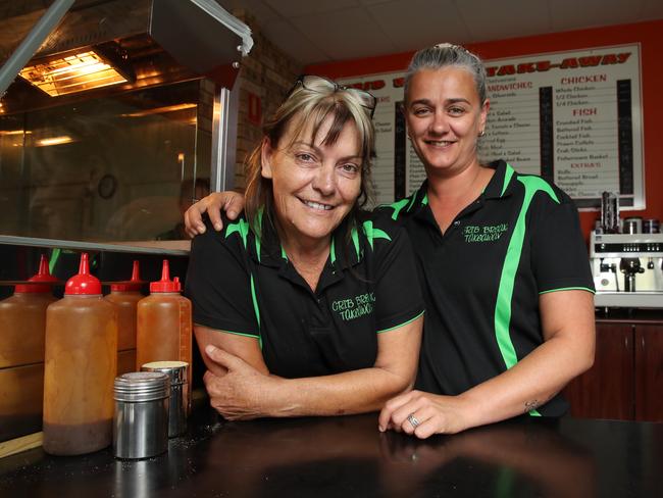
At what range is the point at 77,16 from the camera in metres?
1.20

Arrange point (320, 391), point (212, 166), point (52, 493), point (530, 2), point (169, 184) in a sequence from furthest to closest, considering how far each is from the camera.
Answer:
point (530, 2), point (169, 184), point (212, 166), point (320, 391), point (52, 493)

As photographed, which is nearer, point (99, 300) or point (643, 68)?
point (99, 300)

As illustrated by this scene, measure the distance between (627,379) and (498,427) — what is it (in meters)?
2.44

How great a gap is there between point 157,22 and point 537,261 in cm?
103

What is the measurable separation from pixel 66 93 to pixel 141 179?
0.61 meters

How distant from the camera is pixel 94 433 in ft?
2.79

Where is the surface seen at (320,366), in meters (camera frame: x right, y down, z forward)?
(-0.02, 0.25, 1.19)

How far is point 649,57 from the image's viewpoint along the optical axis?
11.8ft

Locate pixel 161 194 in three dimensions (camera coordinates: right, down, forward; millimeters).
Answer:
(-617, -198, 2008)

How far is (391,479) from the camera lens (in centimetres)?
72

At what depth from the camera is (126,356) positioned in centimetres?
108

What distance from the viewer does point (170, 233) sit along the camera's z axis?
183cm

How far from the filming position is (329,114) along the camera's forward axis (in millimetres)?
1130

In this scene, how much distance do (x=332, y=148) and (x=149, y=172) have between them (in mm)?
1229

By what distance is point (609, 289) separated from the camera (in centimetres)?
315

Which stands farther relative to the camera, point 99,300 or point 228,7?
point 228,7

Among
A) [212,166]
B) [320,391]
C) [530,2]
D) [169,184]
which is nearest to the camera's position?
[320,391]

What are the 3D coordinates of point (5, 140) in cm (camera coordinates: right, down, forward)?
(-123, -41, 208)

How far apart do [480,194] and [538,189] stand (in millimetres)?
145

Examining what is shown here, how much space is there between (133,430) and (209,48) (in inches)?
37.6

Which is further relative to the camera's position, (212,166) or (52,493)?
(212,166)

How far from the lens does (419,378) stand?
1.43m
